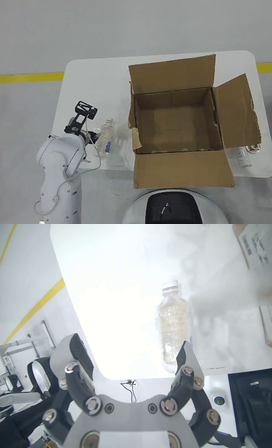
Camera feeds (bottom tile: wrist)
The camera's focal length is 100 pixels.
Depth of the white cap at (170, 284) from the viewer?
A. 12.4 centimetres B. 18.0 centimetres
B.

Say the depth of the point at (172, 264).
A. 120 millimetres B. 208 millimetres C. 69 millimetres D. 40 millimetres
B.

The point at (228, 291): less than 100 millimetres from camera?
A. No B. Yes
A.

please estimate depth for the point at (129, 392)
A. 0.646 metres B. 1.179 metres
B.

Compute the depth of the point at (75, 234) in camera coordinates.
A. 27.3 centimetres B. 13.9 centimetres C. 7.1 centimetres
A.

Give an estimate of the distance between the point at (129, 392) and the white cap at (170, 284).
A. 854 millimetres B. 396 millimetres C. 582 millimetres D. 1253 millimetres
D.

